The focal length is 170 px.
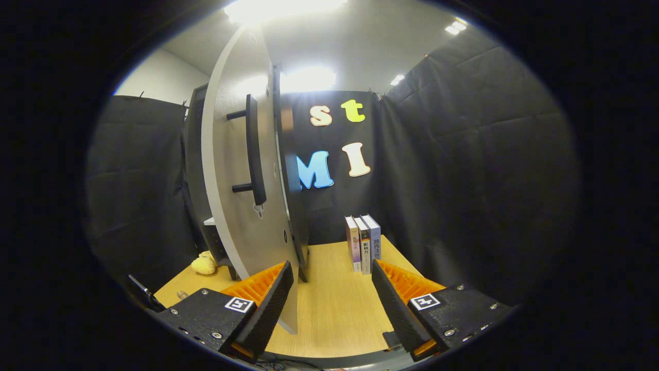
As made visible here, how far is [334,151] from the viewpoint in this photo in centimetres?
111.9

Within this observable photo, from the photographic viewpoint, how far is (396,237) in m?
1.052

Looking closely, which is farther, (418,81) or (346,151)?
(346,151)

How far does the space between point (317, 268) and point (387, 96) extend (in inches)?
54.78

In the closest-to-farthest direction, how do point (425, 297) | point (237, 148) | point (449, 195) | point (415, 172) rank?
point (425, 297) < point (237, 148) < point (449, 195) < point (415, 172)

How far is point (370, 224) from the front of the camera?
0.521 m

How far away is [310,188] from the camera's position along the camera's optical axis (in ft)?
3.508

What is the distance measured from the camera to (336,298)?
0.412 metres

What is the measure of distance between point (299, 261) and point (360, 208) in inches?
26.95

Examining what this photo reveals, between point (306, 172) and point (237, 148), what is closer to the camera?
point (237, 148)

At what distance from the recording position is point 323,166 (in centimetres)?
109.5

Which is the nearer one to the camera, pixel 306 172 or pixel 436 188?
pixel 436 188

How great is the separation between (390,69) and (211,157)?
283.8 cm

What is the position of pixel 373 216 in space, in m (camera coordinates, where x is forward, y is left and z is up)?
(1.102, -0.298, -0.214)

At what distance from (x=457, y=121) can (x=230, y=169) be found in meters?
0.795

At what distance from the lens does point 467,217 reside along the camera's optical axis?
507mm

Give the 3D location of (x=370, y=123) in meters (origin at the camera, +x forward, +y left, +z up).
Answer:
(1.185, -0.316, 0.586)

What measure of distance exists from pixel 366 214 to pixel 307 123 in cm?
85.8

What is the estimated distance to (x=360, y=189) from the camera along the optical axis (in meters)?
1.108

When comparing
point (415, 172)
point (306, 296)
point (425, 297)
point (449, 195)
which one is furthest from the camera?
point (415, 172)

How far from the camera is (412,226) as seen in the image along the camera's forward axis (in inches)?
36.22

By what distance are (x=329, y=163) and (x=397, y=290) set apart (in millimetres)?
1059

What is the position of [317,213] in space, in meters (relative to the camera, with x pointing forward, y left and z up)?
(1.060, 0.083, -0.182)
